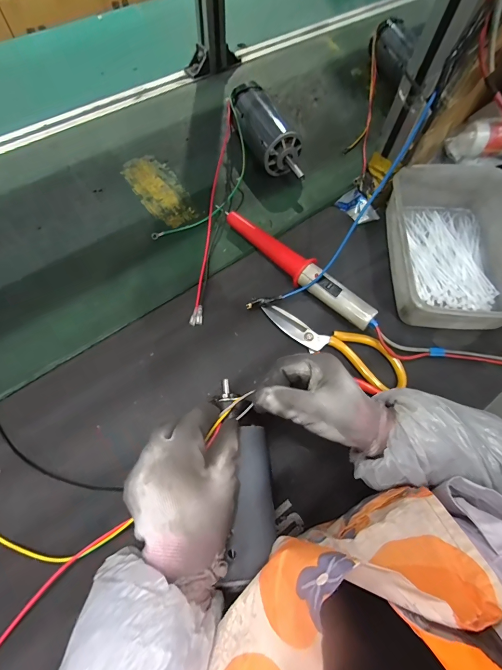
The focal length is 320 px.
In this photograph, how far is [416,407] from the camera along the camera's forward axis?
261 mm

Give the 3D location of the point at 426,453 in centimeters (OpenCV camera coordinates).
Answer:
(13.3, 9.0, 24.6)

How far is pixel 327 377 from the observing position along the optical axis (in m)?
0.278

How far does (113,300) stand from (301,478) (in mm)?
322

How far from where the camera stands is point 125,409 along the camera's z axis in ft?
1.204

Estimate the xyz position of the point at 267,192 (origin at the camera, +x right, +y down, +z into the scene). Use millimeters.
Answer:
(27, -229, 518)

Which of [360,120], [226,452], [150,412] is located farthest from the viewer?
[360,120]

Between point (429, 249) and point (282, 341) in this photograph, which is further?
point (429, 249)

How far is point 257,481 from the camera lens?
283 mm

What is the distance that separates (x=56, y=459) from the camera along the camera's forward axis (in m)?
0.337

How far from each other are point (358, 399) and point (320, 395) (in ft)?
0.110

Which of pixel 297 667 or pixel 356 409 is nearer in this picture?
pixel 297 667

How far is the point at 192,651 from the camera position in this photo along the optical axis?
17.9 centimetres

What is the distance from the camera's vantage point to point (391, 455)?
0.833 feet

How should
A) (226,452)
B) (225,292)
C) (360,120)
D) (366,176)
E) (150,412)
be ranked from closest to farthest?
(226,452) → (150,412) → (225,292) → (366,176) → (360,120)

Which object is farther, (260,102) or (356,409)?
(260,102)

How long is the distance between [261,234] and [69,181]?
328mm

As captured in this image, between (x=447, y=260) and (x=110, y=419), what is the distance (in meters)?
0.479

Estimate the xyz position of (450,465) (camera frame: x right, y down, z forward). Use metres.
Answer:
(0.152, 0.100, 0.247)

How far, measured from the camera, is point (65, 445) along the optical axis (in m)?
0.341

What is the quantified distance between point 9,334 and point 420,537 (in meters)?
0.470

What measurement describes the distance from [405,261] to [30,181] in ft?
1.847

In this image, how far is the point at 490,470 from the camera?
0.816 feet
